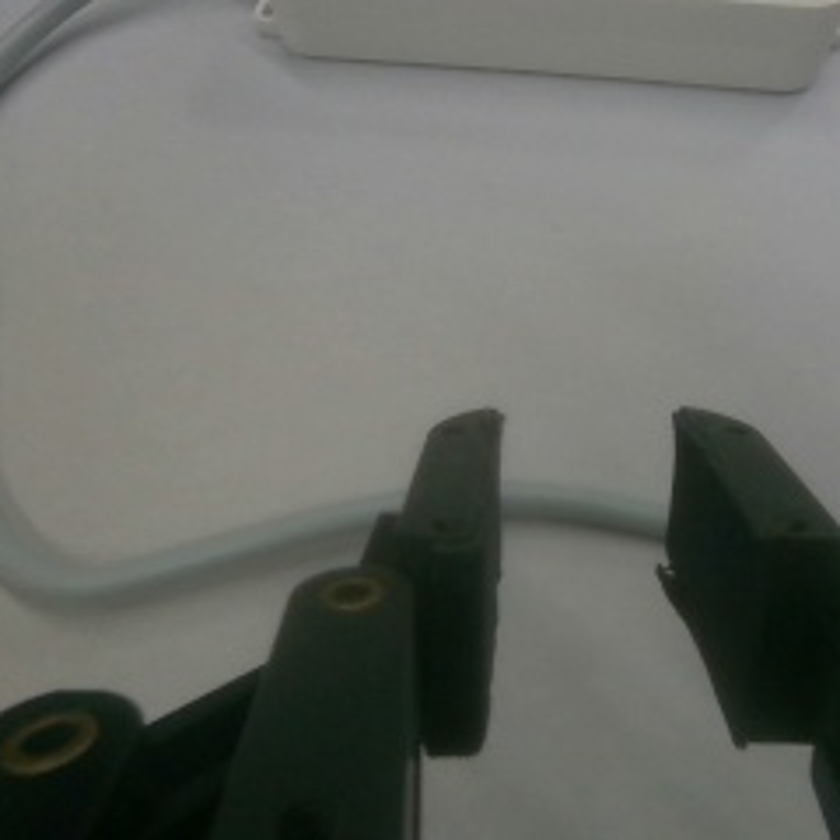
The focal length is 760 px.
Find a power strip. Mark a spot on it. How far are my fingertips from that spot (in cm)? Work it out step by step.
Where the fingertips would meet: at (580, 464), depth ≈ 11.2 cm
Power strip: at (754, 43), depth ≈ 21.3 cm
Ahead = object depth − fingertip depth = 21.3 − 11.2 = 10.1 cm
Right of the fingertips ≈ 5.7 cm
Down from the fingertips ≈ -11.2 cm
Total distance = √(ahead² + right² + down²) = √(10.1² + 5.7² + (-11.2)²) = 16.1 cm
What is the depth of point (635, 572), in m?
0.157
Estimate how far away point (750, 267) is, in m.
0.196
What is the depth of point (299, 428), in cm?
17.3
